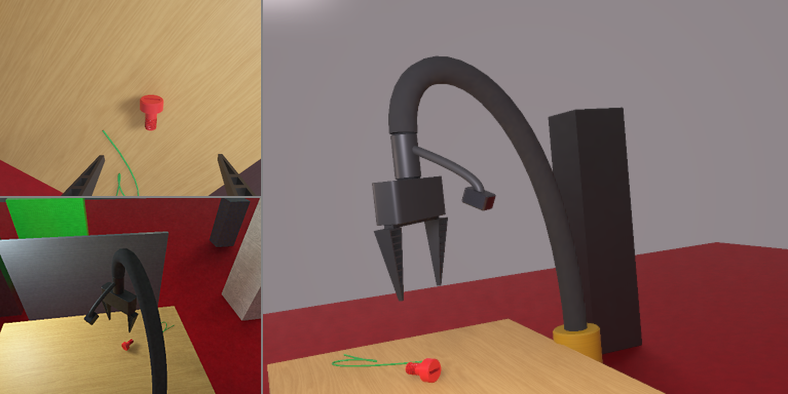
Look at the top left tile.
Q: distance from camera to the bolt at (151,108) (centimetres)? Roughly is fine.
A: I'd say 27 centimeters.
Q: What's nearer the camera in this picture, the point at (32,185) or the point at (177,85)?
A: The point at (177,85) is closer to the camera.
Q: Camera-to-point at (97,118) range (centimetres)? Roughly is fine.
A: Somewhere near 35 centimeters.
